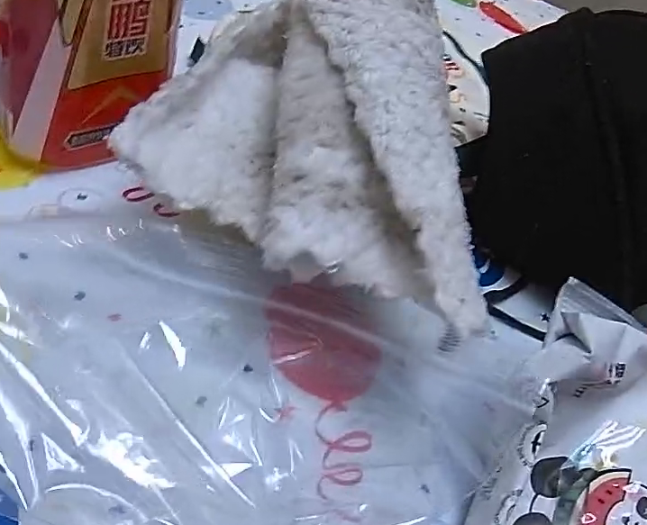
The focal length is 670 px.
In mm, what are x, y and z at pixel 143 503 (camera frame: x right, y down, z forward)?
(-46, 61, 160)

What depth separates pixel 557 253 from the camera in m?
0.251

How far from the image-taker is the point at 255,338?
0.682 ft

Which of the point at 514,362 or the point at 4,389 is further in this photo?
the point at 514,362

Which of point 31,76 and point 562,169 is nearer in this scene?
point 31,76

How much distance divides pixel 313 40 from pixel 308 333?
0.093m

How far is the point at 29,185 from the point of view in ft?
0.736

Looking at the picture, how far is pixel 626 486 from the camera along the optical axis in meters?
0.183

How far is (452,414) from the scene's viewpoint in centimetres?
21.3

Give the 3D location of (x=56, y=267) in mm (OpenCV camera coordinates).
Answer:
(-84, 0, 203)

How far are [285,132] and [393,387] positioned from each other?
3.38 inches

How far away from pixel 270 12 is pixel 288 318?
10.4cm

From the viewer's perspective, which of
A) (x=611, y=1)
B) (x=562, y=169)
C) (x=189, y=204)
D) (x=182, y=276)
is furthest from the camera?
(x=611, y=1)

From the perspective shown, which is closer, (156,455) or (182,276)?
(156,455)

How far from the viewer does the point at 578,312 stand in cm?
18.3

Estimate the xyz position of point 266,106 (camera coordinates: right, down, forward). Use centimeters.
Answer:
(-1.7, -4.9, 20.7)

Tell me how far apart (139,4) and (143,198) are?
7.1 cm

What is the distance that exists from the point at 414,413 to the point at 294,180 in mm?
81

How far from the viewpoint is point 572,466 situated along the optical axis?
189 mm

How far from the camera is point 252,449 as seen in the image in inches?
7.16

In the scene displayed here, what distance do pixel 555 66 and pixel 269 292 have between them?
0.438 ft

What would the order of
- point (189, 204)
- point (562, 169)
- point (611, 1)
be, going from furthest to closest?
1. point (611, 1)
2. point (562, 169)
3. point (189, 204)

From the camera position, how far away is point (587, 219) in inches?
9.37
